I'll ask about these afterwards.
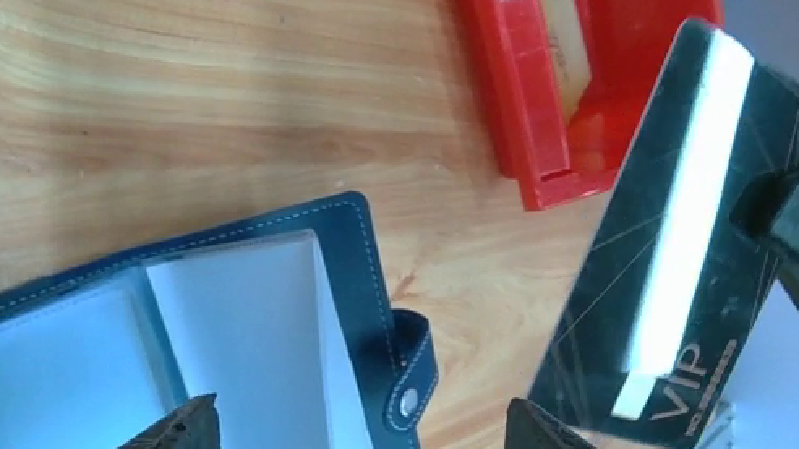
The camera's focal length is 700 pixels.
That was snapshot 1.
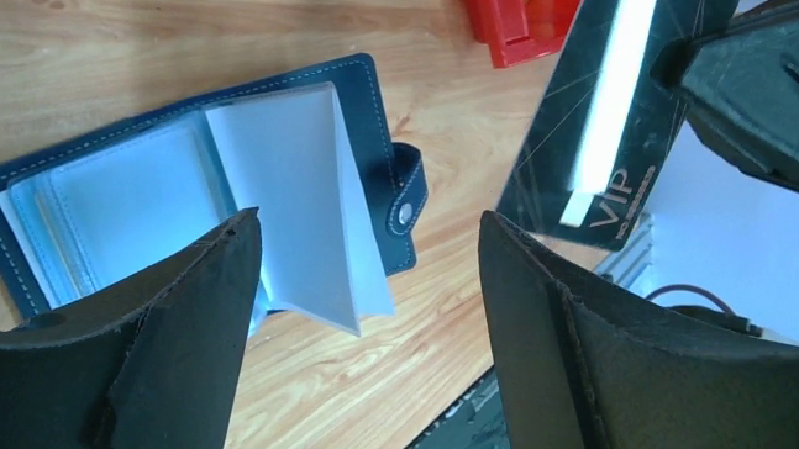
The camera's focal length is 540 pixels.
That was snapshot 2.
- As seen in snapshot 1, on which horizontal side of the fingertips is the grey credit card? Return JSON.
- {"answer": "right"}
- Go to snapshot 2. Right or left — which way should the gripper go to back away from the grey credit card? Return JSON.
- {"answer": "left"}
